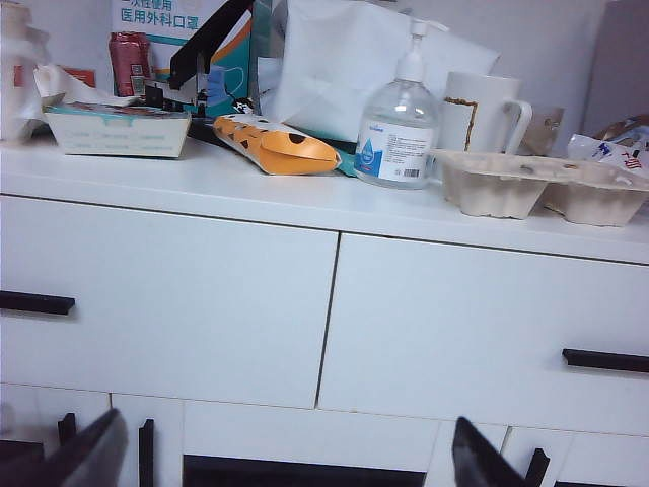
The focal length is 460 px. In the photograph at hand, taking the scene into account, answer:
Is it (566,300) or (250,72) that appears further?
(250,72)

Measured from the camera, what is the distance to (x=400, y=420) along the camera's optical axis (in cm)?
47.0

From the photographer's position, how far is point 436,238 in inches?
16.01

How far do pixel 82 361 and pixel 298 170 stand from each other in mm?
278

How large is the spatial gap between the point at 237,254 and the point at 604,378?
0.38 meters

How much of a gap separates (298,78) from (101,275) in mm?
333

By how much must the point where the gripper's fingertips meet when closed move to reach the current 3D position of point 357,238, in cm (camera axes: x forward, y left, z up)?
(30.8, -3.3, 4.0)

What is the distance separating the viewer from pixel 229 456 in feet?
1.57

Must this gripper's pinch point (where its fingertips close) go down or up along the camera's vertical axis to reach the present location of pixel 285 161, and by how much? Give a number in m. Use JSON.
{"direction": "up", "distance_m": 0.120}

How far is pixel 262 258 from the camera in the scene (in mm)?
407

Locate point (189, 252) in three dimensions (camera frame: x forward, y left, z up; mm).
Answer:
(404, 124, -9)

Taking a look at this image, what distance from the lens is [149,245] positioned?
401 millimetres

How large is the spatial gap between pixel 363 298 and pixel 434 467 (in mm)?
213

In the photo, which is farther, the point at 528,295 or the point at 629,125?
the point at 629,125

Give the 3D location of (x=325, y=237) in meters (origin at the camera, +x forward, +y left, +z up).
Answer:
(0.403, 0.005, 0.004)

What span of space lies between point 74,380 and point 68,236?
0.479 ft

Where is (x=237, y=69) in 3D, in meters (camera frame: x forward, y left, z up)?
(0.786, 0.157, 0.293)

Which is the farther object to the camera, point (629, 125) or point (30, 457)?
point (629, 125)

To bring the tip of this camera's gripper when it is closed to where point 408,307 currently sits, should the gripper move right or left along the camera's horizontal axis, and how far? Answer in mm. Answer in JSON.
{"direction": "right", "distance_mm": 81}

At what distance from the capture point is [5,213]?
0.39 meters

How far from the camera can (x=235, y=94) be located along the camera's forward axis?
79.4cm

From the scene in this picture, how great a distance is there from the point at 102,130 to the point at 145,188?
0.10m

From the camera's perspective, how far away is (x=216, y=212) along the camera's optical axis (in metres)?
0.39

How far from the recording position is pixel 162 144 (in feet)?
1.53

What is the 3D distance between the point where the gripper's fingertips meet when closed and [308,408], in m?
0.39
